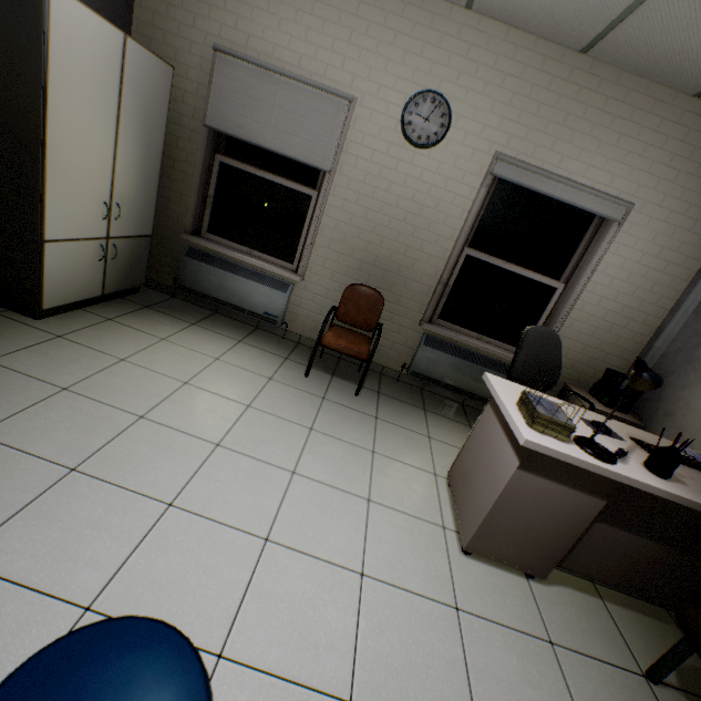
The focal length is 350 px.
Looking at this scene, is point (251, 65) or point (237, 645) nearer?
point (237, 645)

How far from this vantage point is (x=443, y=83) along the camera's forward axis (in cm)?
310

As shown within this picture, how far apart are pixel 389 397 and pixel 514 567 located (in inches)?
72.2

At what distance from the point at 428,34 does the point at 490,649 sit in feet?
14.0

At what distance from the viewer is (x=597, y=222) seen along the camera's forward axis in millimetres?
3456

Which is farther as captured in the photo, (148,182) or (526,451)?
(148,182)

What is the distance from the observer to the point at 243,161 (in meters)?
3.66

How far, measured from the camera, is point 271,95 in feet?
10.6

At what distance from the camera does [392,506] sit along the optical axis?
7.32 feet

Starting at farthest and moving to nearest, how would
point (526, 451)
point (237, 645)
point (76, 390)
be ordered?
point (76, 390)
point (526, 451)
point (237, 645)

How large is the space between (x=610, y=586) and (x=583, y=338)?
7.57ft

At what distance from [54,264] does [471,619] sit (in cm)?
354

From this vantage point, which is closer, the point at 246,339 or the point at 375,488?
the point at 375,488

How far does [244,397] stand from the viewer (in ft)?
9.05

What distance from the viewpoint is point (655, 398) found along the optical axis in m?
3.30

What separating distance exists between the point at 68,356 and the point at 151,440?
1.04m

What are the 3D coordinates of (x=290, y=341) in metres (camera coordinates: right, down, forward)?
(-0.68, -0.10, 4.03)

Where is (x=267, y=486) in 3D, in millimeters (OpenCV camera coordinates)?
(-477, 784, 2040)

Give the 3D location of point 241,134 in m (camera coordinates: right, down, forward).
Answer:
(-1.03, -2.06, 3.38)

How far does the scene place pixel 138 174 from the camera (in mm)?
3152

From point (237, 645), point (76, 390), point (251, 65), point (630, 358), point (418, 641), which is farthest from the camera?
point (630, 358)

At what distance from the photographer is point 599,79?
2961 millimetres

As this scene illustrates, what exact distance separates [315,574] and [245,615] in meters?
0.36
